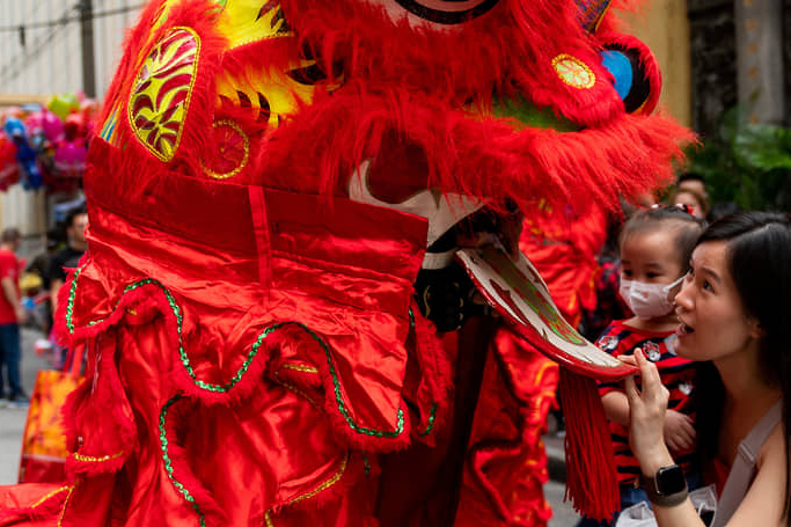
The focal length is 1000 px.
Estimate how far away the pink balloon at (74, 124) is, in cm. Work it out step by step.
Opposite edges: (75, 112), (75, 139)
Real span ≈ 22.6 cm
Apparent span = 139 − 112 = 27 px
Distance = focal length × real span ÷ apparent span = 1000 × 22.6 ÷ 27 = 837.0 cm
